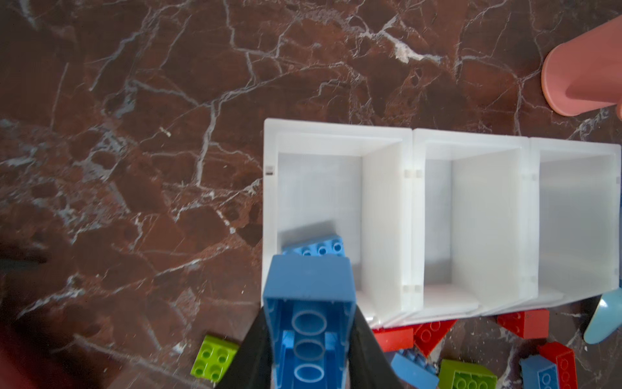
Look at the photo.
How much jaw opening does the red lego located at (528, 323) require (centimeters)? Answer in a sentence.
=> From the image, the width of the red lego located at (528, 323) is estimated at 3.1 cm.
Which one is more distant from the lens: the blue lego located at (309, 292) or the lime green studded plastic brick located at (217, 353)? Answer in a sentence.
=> From the camera's viewpoint, the farther of the blue lego located at (309, 292) and the lime green studded plastic brick located at (217, 353) is the lime green studded plastic brick.
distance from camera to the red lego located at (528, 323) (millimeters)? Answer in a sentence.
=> The red lego located at (528, 323) sits 264 mm from the camera.
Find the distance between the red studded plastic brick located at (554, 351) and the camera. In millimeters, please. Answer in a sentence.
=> The red studded plastic brick located at (554, 351) sits 291 mm from the camera.
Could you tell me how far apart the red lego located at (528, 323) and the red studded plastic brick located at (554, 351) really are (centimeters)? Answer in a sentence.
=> A straight line from the red lego located at (528, 323) to the red studded plastic brick located at (554, 351) would be 8.4 cm long.
